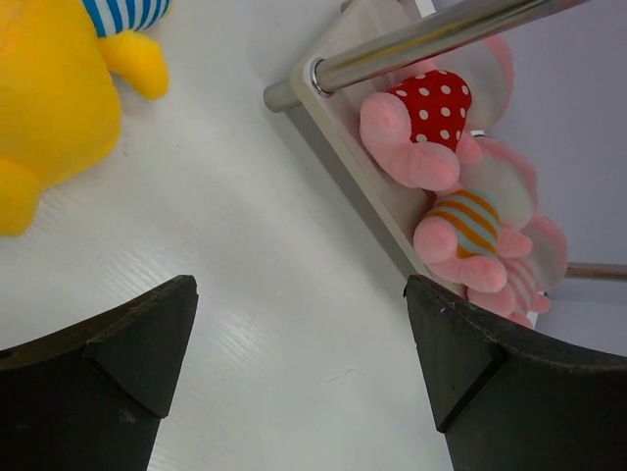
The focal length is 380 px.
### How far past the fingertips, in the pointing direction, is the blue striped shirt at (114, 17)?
0.13 metres

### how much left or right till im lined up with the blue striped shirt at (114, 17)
left: 0.10 metres

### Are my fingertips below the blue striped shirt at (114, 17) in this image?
yes

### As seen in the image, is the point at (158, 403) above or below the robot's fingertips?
below

